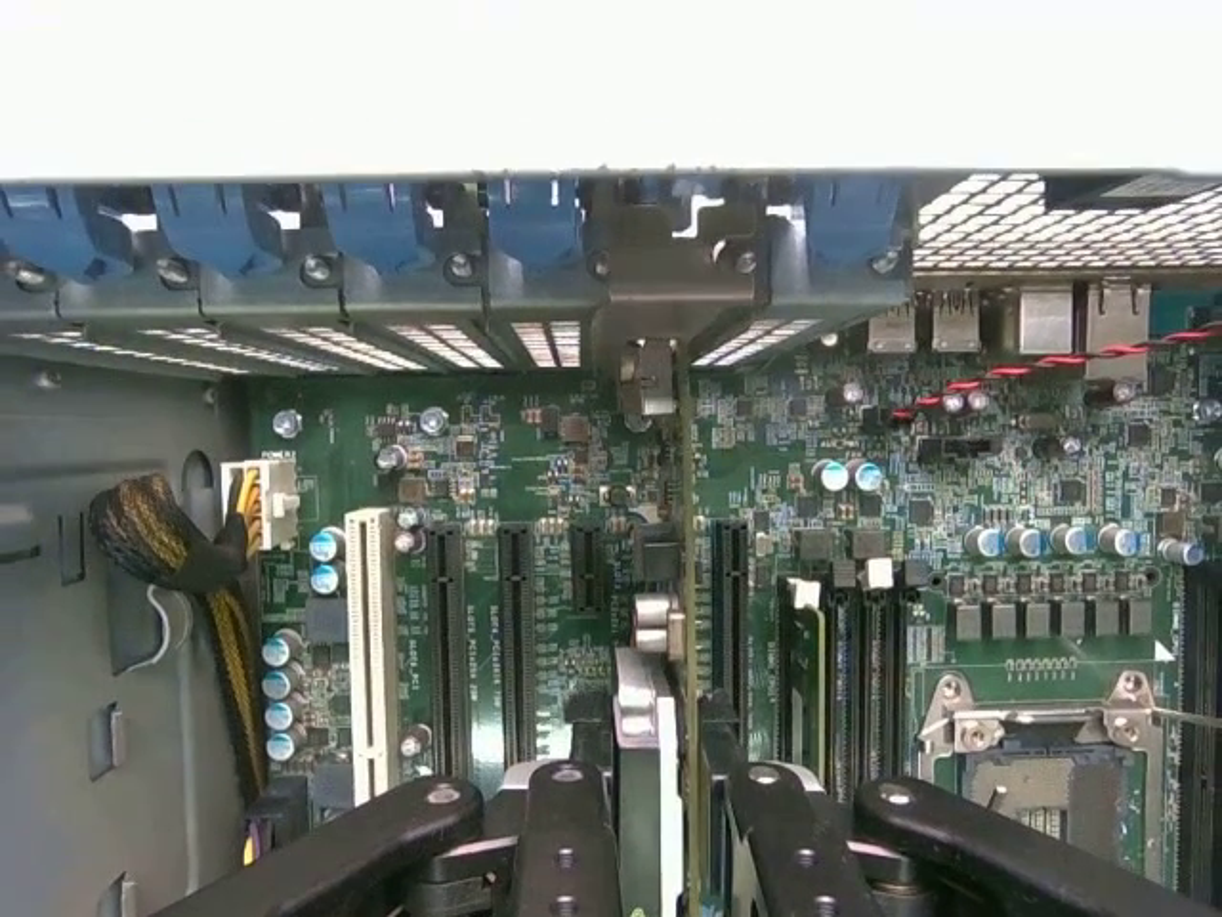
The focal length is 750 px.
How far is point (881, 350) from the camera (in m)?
0.204
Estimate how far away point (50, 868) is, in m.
0.142
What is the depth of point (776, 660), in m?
0.221
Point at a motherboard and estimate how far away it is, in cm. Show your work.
Pixel: (940, 587)
Edge pixels: (260, 580), (1180, 616)
Apparent size = sqrt((1180 - 260)^2 + (616 - 580)^2) = 921 px
True size ≈ 27.4 cm
Distance from the camera = focal length * true size / apparent size = 750 * 27.4 / 921 = 22.3 cm
